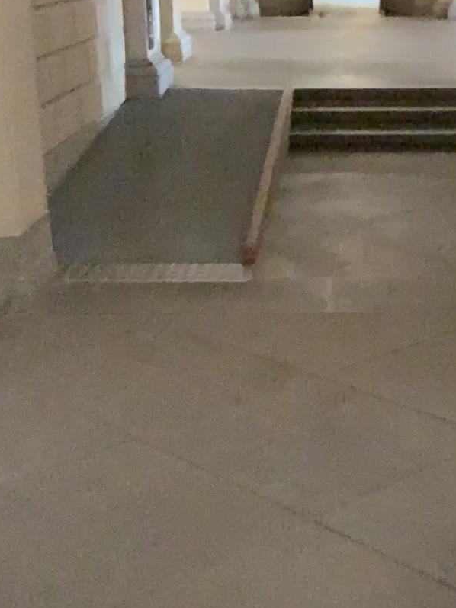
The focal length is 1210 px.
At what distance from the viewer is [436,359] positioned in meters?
4.55

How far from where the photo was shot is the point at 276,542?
10.8ft

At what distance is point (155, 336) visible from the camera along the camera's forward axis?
487 cm

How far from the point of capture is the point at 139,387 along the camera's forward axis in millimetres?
4389

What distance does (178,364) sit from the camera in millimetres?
4587

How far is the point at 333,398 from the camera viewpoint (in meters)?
4.23

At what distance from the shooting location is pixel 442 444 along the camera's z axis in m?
3.85
